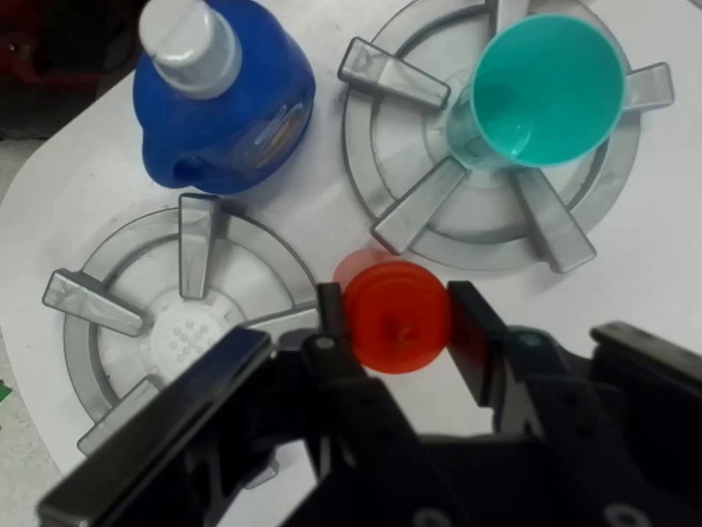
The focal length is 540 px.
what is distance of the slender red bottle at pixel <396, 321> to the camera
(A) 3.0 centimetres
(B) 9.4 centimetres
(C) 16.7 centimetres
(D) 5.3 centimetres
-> C
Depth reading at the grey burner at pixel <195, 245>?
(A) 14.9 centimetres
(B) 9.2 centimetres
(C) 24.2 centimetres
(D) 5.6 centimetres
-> C
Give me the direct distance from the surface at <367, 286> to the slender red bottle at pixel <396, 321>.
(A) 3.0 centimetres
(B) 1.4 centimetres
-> B
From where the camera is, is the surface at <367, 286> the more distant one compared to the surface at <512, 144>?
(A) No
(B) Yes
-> A
